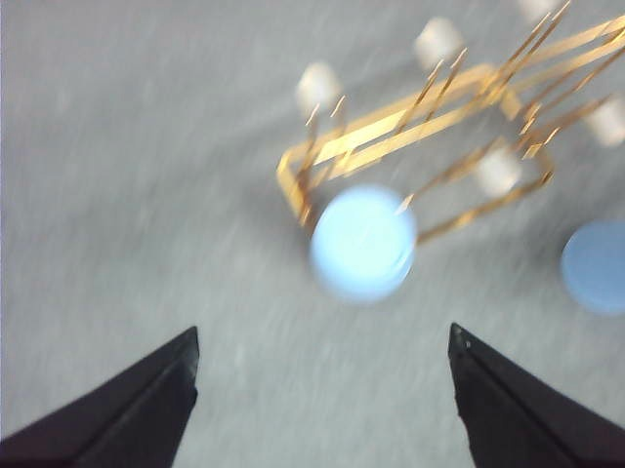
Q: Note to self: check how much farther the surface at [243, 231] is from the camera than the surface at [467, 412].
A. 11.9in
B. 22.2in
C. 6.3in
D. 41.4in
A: A.
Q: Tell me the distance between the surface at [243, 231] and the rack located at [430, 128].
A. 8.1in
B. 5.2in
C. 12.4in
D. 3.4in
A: A.
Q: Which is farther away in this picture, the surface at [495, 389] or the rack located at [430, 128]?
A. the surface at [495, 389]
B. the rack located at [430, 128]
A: B.
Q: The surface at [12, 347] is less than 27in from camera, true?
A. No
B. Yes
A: B.
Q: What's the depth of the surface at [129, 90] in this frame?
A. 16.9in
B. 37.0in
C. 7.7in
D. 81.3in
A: A.
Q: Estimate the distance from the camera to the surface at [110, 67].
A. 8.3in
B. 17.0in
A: B.
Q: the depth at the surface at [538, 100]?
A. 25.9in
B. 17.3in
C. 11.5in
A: B.
